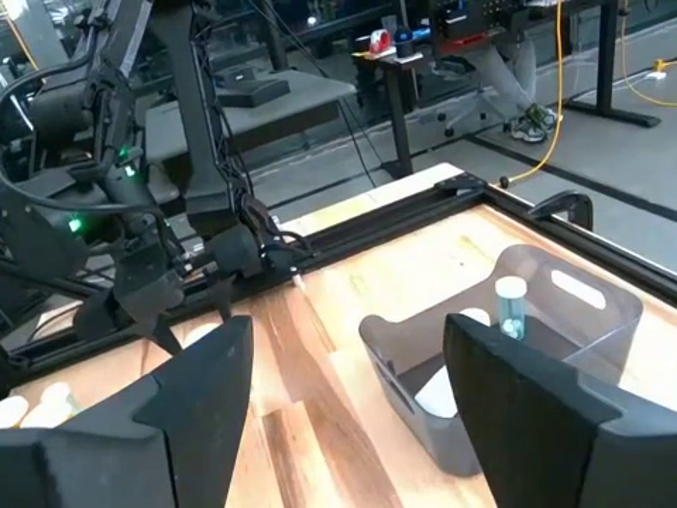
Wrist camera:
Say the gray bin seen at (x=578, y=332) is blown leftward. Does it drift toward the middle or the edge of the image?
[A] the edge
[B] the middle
[B]
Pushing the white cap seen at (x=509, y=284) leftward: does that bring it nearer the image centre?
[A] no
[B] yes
[B]
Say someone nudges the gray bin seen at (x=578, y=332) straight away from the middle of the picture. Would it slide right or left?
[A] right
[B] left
[A]
